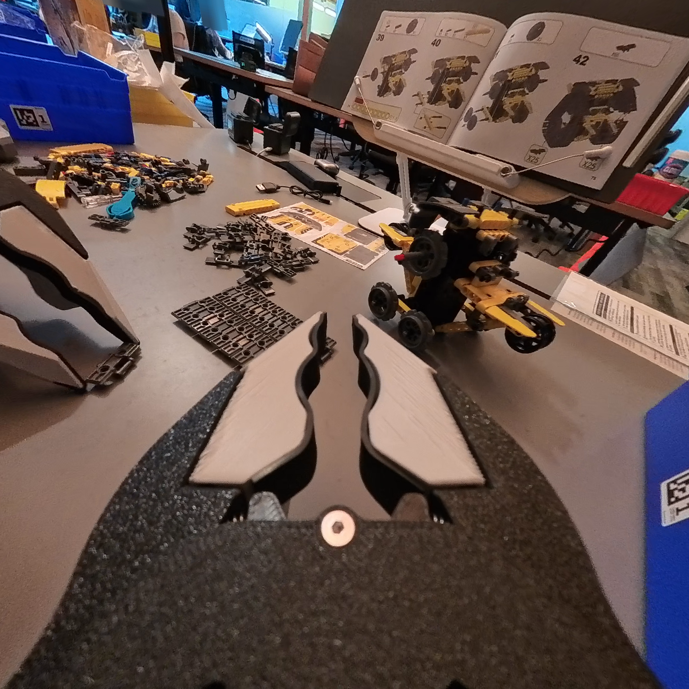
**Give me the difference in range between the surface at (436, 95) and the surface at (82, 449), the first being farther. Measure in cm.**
20.6

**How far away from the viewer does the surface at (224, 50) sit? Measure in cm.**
321.2

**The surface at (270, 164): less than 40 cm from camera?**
No.

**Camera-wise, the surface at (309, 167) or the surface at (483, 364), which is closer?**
surface at (483, 364)

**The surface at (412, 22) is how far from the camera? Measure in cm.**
38.1

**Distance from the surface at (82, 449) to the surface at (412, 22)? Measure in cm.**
58.1

